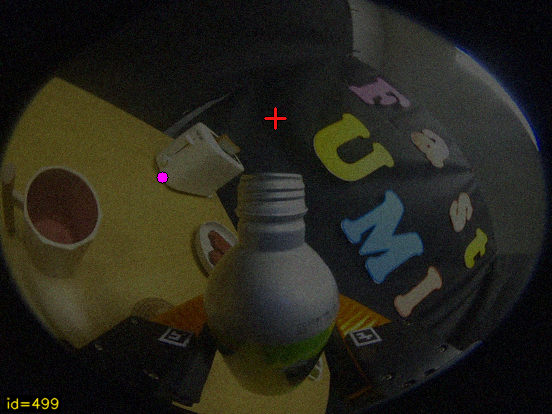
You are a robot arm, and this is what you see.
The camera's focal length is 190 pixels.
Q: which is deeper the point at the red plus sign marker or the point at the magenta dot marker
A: Of the point at the red plus sign marker and the point at the magenta dot marker, the one with the larger depth is the point at the red plus sign marker.
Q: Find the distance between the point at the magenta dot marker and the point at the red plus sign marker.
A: The 3D distance between the point at the magenta dot marker and the point at the red plus sign marker comes to 0.564 m.
